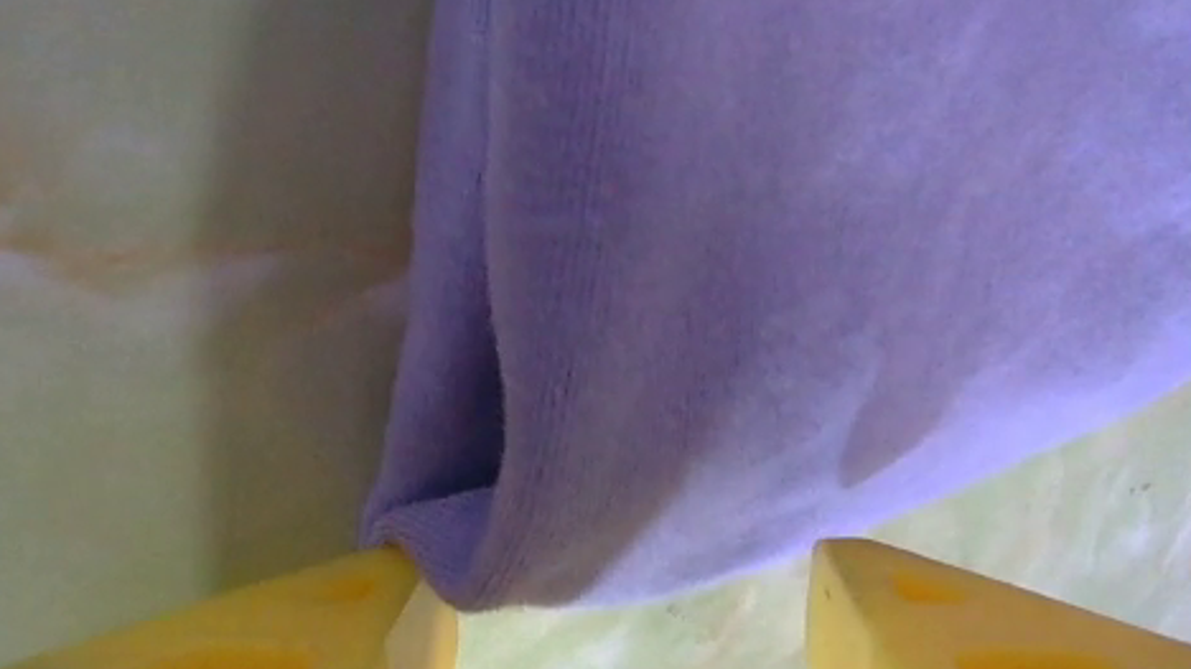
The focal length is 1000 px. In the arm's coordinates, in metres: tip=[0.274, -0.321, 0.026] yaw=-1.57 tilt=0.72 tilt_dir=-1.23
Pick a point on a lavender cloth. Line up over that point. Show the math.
Lavender cloth: at (932, 36)
Spot straight below the gripper: (629, 525)
Error right in the picture ≈ 0.039 m
Error up in the picture ≈ 0.044 m
Picture right, in the arm's axes = (cos(yaw), sin(yaw)) = (cos(-1.57), sin(-1.57)) = (0.001, -1.000)
Picture up, in the arm's axes = (-sin(yaw), cos(yaw)) = (1.000, 0.001)
Move = error right × picture right + error up × picture up = 0.039 × (0.001, -1.000) + 0.044 × (1.000, 0.001) = (0.044, -0.039) m
Goal = tip + move = (0.274, -0.321) + (0.044, -0.039) = (0.318, -0.360) m
Length of the move = √(0.044² + (-0.039)²) = 0.059 m
Lined up to begin with (within 0.02 m)? 0.059 ≥ 0.02, so no
